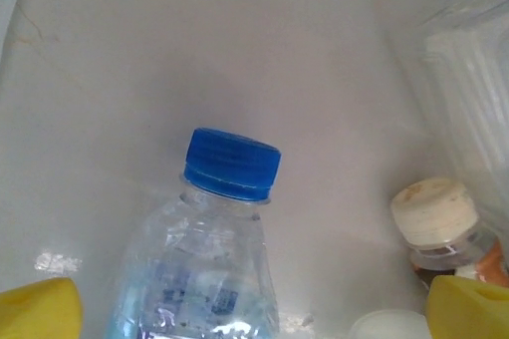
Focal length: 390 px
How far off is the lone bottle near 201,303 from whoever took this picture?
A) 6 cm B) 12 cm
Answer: B) 12 cm
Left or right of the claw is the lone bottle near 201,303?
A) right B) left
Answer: B) left
